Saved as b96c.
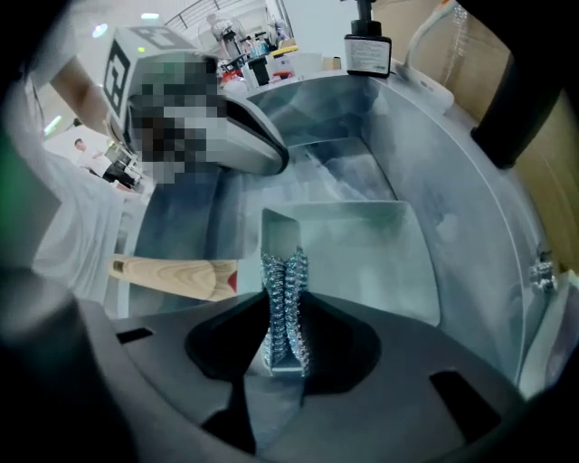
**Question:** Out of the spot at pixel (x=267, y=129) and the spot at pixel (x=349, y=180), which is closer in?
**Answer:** spot at pixel (x=267, y=129)

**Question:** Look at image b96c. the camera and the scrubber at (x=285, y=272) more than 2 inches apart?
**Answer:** Yes

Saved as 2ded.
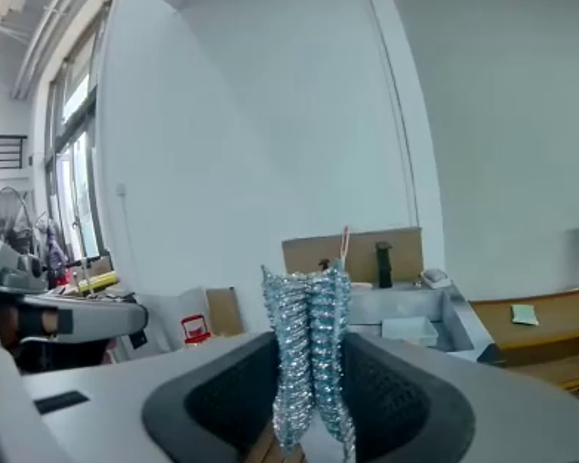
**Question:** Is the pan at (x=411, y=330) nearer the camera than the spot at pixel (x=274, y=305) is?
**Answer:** No

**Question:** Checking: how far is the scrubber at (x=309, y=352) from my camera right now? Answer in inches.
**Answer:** 3.8

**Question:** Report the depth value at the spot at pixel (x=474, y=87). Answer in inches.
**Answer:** 28.8

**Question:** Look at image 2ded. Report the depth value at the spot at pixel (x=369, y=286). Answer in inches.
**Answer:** 31.1

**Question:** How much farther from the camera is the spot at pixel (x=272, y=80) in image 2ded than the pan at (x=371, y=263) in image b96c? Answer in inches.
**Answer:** 31.2

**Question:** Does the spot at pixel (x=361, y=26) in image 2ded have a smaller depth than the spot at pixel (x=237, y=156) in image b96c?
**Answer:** No

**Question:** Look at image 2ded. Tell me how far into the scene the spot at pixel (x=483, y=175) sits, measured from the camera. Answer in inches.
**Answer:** 31.1

